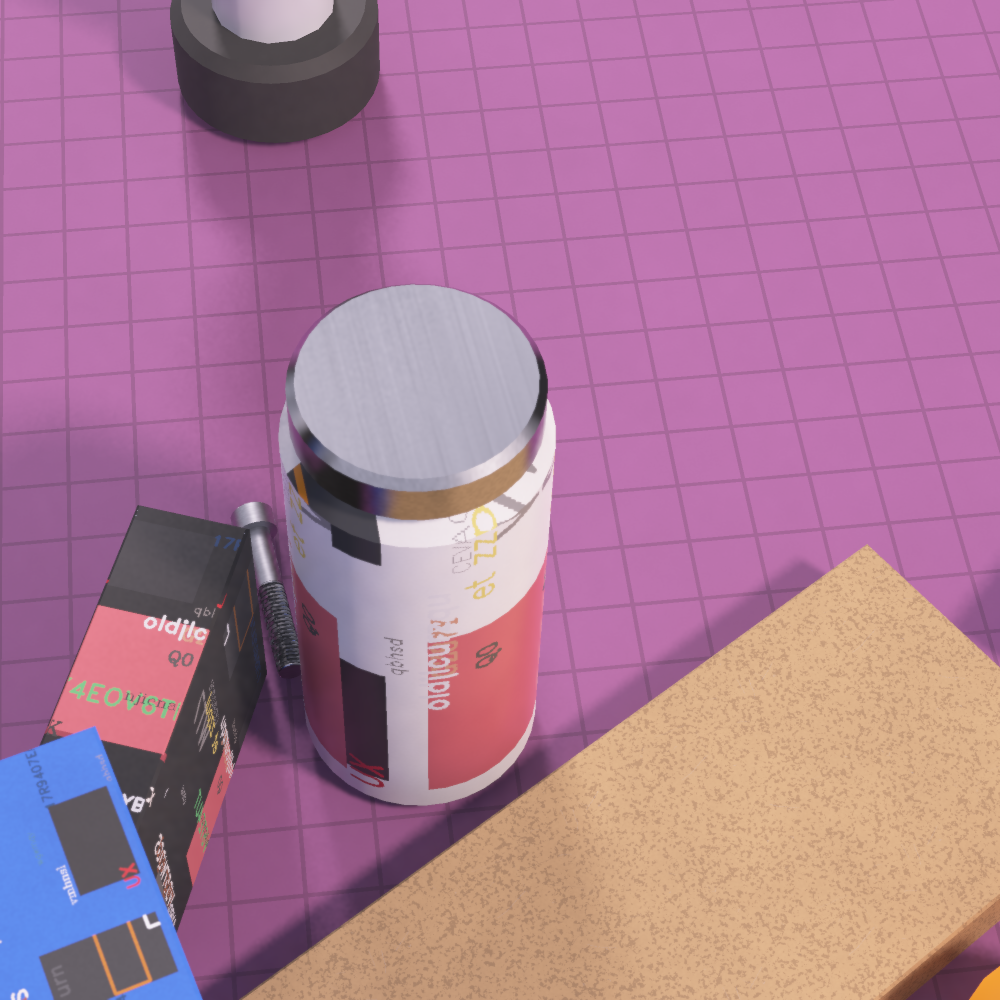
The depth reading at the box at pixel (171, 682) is 53.6 cm.
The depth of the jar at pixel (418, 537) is 49.1 cm.
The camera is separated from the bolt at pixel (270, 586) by 62.9 cm.
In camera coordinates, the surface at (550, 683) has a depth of 62.4 cm.
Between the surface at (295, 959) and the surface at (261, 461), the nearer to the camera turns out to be the surface at (295, 959).
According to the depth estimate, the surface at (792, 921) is 55.7 cm from the camera.
